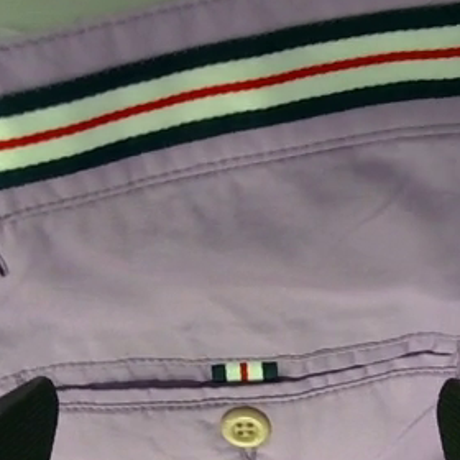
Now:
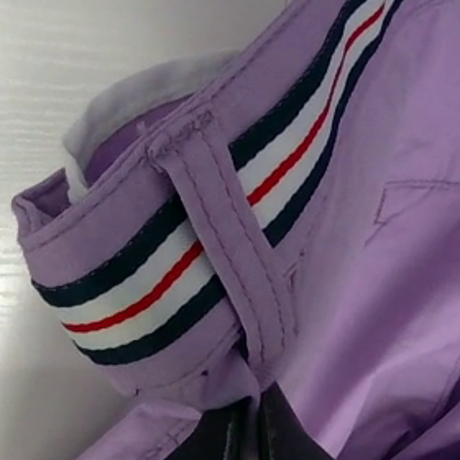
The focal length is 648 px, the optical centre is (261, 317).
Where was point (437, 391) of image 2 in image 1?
out of view
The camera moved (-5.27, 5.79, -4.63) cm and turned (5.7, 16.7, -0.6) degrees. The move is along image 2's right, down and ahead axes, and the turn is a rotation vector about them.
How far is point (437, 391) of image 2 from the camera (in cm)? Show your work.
In image 1: out of view, so can't triangulate
Depth ≈ 27.3 cm
